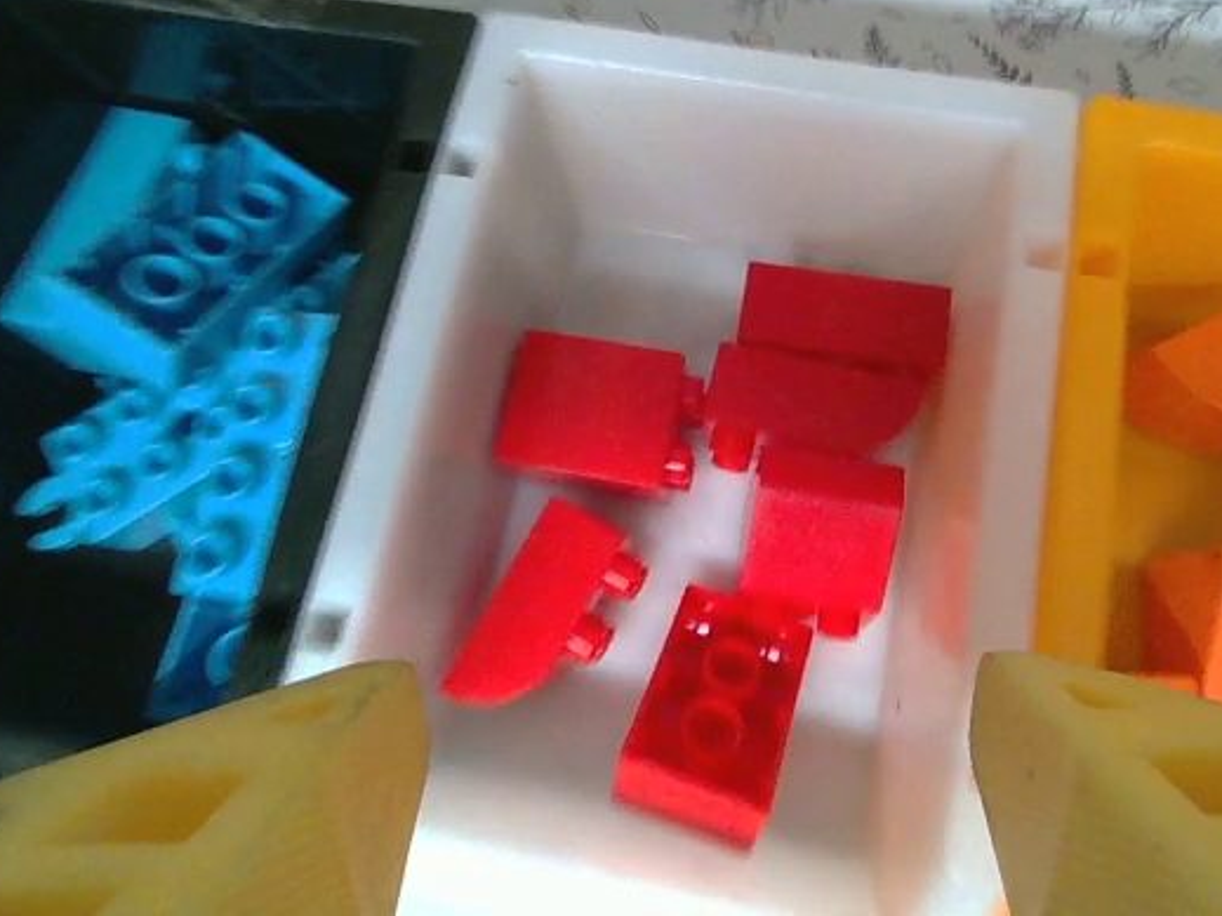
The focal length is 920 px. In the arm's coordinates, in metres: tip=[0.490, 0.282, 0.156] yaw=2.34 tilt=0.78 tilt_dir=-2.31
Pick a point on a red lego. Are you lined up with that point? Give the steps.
Red lego: at (705, 749)
Where the gripper would land if lowered straight down: (726, 686)
Offset right in the picture ~ -0.005 m
Offset up in the picture ~ -0.012 m
Picture right, in the arm's axes = (cos(yaw), sin(yaw)) = (cos(2.34), sin(2.34)) = (-0.696, 0.718)
Picture up, in the arm's axes = (-sin(yaw), cos(yaw)) = (-0.718, -0.696)
Move = offset right * picture right + offset up * picture up = -0.005 * (-0.696, 0.718) + (-0.012) * (-0.718, -0.696) = (0.012, 0.005) m
Target = tip + move = (0.490, 0.282) + (0.012, 0.005) = (0.502, 0.287) m
Length of the move = sqrt(0.012**2 + 0.005**2) = 0.013 m
Lined up (within 0.02 m)? 0.013 < 0.02, so yes
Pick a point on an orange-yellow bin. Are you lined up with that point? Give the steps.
Orange-yellow bin: at (1206, 210)
Where the gripper would land if lowered straight down: (726, 686)
Offset right in the picture ~ 0.101 m
Offset up in the picture ~ 0.090 m
Picture right, in the arm's axes = (cos(yaw), sin(yaw)) = (cos(2.34), sin(2.34)) = (-0.696, 0.718)
Picture up, in the arm's axes = (-sin(yaw), cos(yaw)) = (-0.718, -0.696)
Move = offset right * picture right + offset up * picture up = 0.101 * (-0.696, 0.718) + 0.090 * (-0.718, -0.696) = (-0.135, 0.010) m
Target = tip + move = (0.490, 0.282) + (-0.135, 0.010) = (0.355, 0.292) m
Length of the move = sqrt((-0.135)**2 + 0.010**2) = 0.135 m
Lined up (within 0.02 m)? 0.135 >= 0.02, so no
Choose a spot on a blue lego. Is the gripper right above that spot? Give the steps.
Blue lego: at (144, 304)
Where the gripper would land if lowered straight down: (726, 686)
Offset right in the picture ~ -0.127 m
Offset up in the picture ~ 0.081 m
Picture right, in the arm's axes = (cos(yaw), sin(yaw)) = (cos(2.34), sin(2.34)) = (-0.696, 0.718)
Picture up, in the arm's axes = (-sin(yaw), cos(yaw)) = (-0.718, -0.696)
Move = offset right * picture right + offset up * picture up = -0.127 * (-0.696, 0.718) + 0.081 * (-0.718, -0.696) = (0.030, -0.148) m
Target = tip + move = (0.490, 0.282) + (0.030, -0.148) = (0.520, 0.134) m
Length of the move = sqrt(0.030**2 + (-0.148)**2) = 0.151 m
Lined up (within 0.02 m)? 0.151 >= 0.02, so no
